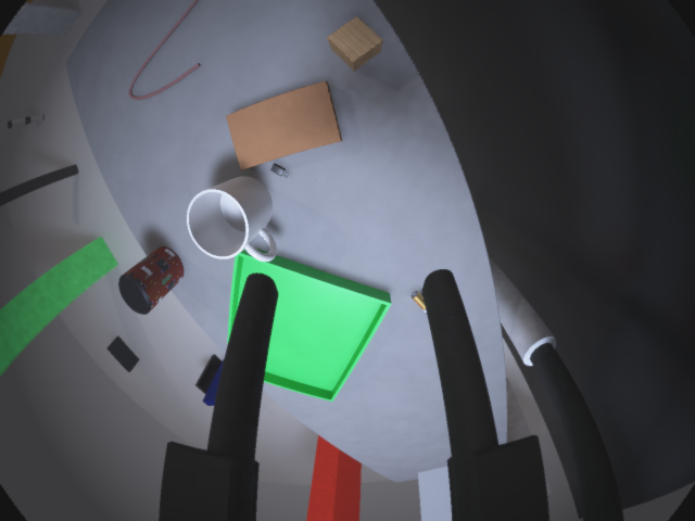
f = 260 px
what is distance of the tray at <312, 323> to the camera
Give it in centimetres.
42.6 centimetres
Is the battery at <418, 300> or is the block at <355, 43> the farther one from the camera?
the battery
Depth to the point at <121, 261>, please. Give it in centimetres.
145.3 centimetres
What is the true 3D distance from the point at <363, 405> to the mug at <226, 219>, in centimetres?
49.9 centimetres
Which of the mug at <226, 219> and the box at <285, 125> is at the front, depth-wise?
the box
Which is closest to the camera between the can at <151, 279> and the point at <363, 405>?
the can at <151, 279>
